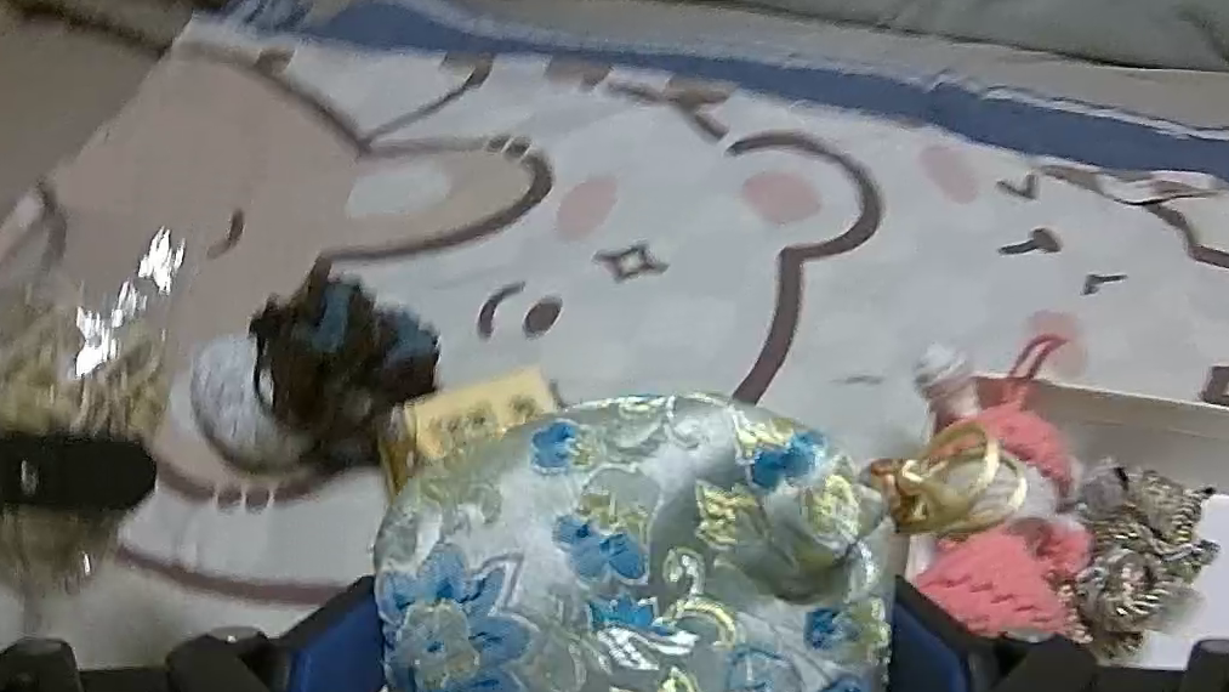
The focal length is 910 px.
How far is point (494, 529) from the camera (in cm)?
12.0
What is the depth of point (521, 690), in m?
0.113
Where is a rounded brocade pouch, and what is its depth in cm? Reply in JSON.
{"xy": [632, 618], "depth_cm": 11.5}
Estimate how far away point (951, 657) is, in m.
0.104
